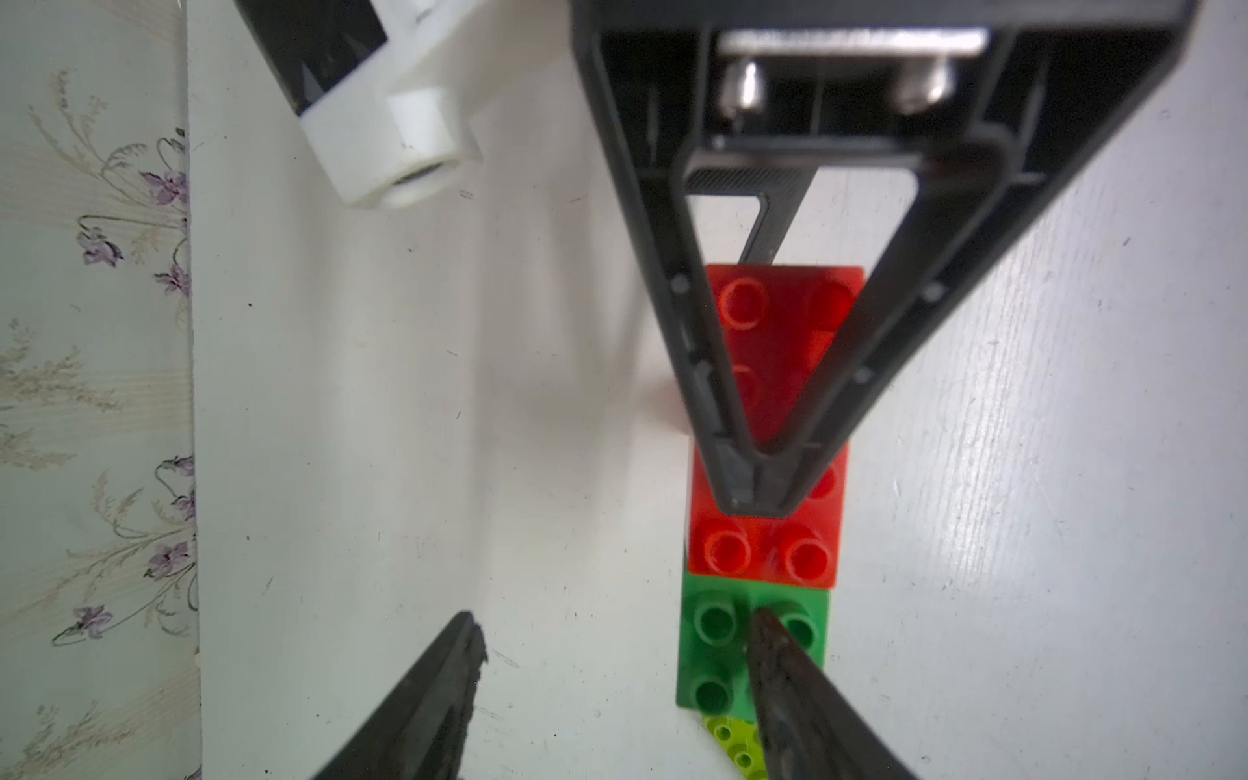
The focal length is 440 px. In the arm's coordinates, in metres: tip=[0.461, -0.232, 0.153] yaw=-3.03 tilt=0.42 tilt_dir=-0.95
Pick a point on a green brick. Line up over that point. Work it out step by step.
Green brick: pixel (721, 602)
Where the gripper would land: (676, 455)
Error right in the picture ≈ 0.022 m
Error up in the picture ≈ 0.007 m, after correcting for the viewing angle (in raw pixels, the point is below the landing spot)
Picture right, in the arm's axes = (cos(yaw), sin(yaw)) = (cos(-3.03), sin(-3.03)) = (-0.994, -0.111)
Picture up, in the arm's axes = (-sin(yaw), cos(yaw)) = (0.111, -0.994)
Move = error right × picture right + error up × picture up = 0.022 × (-0.994, -0.111) + 0.007 × (0.111, -0.994) = (-0.021, -0.009) m
Goal = tip + move = (0.461, -0.232) + (-0.021, -0.009) = (0.440, -0.241) m
Length of the move = √((-0.021)² + (-0.009)²) = 0.023 m
Already lined up (within 0.02 m)? 0.023 ≥ 0.02, so no
